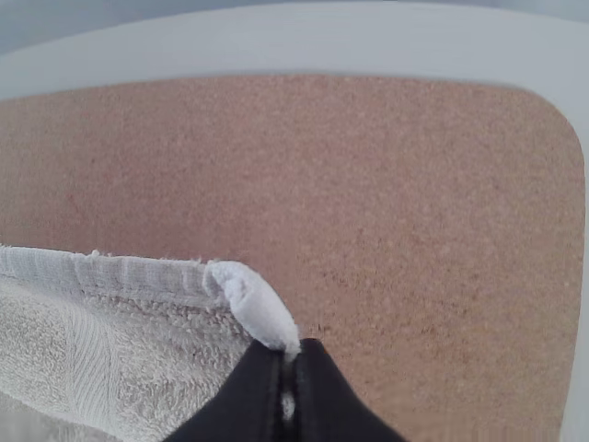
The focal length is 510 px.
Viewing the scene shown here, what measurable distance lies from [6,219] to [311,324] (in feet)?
0.755

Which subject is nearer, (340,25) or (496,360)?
(496,360)

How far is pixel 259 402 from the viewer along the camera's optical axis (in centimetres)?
6.4

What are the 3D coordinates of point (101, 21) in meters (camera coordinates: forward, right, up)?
(0.339, -0.158, 0.167)

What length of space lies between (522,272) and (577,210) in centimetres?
4.5

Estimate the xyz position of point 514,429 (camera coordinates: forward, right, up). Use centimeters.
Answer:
(21.0, 10.5, -9.7)

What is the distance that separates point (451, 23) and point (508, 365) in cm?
19.8

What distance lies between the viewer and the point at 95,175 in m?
0.289

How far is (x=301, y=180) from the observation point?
25.6cm

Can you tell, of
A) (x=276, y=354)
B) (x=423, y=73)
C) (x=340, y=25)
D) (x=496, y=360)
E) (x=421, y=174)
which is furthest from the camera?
(x=340, y=25)

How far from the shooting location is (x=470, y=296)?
227 mm

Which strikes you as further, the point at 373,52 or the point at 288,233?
the point at 373,52

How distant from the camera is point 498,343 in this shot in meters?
0.220

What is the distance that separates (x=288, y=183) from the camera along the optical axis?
257mm

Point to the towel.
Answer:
(157, 342)

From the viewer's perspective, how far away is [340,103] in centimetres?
25.8

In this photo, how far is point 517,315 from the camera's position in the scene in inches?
8.66

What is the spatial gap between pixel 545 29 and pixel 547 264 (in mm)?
151
